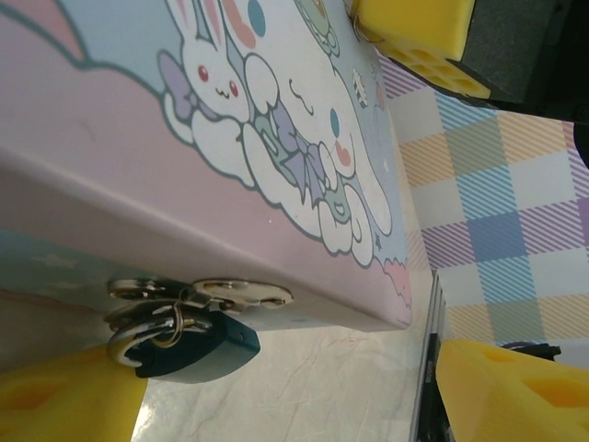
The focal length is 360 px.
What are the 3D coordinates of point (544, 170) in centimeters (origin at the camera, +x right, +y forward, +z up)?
(44.1, 61.8, 8.9)

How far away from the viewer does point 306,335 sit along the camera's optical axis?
211mm

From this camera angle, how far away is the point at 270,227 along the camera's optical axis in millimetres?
56

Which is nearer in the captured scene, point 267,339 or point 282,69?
point 282,69

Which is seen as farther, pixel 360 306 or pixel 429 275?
pixel 429 275

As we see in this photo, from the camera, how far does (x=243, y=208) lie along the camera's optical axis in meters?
0.05

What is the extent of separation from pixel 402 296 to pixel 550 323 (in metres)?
0.75

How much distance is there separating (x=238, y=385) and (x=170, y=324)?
0.309 feet

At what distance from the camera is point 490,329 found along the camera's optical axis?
72.2cm

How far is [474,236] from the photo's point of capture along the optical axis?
0.69 m

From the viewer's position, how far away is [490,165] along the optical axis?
0.65 m

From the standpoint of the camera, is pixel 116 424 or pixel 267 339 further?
pixel 267 339

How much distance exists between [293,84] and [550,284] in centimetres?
77.1

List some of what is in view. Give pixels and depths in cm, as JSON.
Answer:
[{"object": "padlock", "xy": [198, 348], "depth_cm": 7.9}, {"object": "cartoon tin", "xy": [121, 157], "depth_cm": 3.6}]

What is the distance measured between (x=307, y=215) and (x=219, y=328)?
0.03m

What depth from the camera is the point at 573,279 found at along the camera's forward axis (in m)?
0.64

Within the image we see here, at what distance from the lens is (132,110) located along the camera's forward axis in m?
0.04

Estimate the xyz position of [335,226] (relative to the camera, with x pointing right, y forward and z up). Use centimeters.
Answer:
(1.0, 7.7, -0.1)
